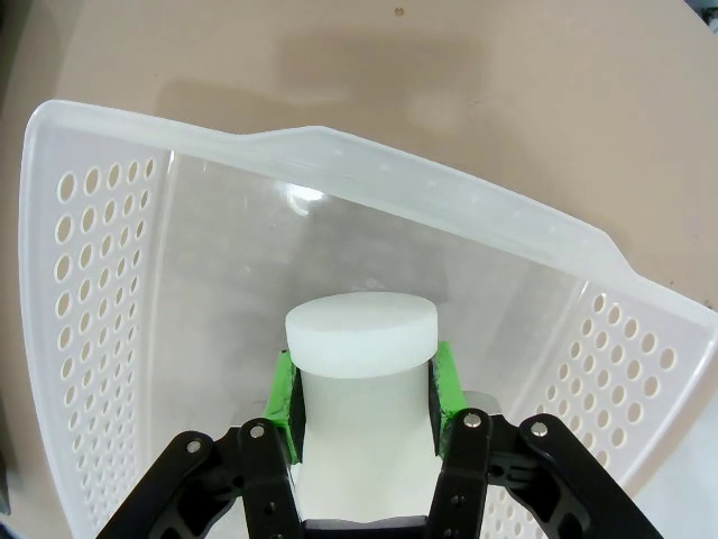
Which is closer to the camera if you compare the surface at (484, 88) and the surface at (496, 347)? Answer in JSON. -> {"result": "surface at (484, 88)"}
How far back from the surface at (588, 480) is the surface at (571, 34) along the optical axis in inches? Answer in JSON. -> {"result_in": 2.1}
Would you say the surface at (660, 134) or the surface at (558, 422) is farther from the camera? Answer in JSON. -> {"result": "surface at (660, 134)"}
